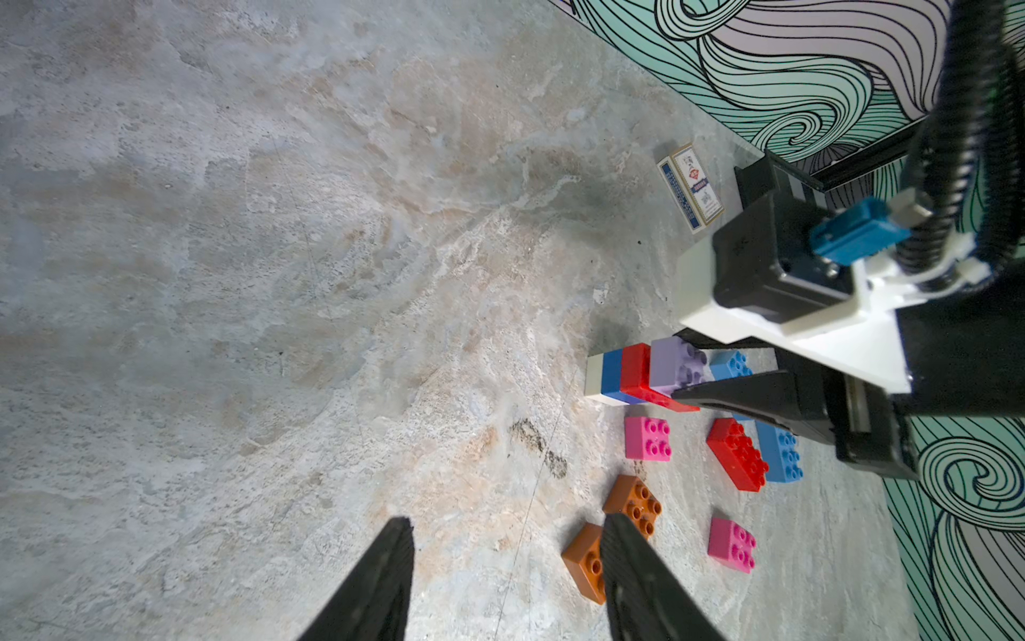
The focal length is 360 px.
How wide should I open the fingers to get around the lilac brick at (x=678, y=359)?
It measures about 35 mm.
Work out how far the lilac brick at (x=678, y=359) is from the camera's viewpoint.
Approximately 242 mm.
